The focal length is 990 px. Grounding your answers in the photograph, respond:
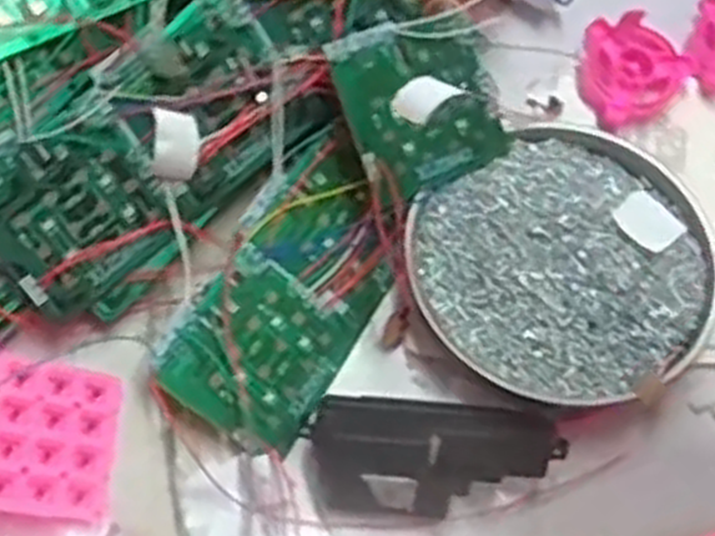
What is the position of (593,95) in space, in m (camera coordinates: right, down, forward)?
(0.117, -0.086, 0.494)

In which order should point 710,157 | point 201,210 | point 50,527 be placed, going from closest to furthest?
point 50,527 → point 201,210 → point 710,157

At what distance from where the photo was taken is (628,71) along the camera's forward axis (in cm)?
49.3

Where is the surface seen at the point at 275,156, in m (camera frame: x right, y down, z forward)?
(-0.036, -0.048, 0.431)

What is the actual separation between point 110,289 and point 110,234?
0.075ft

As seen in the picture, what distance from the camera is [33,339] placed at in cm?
41.3

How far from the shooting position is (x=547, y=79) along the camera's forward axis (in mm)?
507

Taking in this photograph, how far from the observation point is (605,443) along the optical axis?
43.8cm

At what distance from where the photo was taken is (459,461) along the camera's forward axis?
0.399 m

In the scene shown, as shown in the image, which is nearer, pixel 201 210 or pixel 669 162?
pixel 201 210

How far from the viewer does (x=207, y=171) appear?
42.1cm

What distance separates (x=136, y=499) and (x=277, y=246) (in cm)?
12.1

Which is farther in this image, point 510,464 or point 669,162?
point 669,162

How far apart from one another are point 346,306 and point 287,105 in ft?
0.302

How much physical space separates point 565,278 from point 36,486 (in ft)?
0.789

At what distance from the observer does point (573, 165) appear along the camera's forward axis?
46.0cm

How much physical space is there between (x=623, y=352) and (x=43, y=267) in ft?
0.813

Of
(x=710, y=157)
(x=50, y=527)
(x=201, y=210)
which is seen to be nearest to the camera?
(x=50, y=527)

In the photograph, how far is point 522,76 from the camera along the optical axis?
0.507 metres

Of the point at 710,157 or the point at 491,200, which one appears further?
the point at 710,157

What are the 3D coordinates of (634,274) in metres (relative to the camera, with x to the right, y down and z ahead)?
(0.123, 0.003, 0.442)

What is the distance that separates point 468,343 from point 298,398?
3.05 inches

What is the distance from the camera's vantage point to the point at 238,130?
424 millimetres
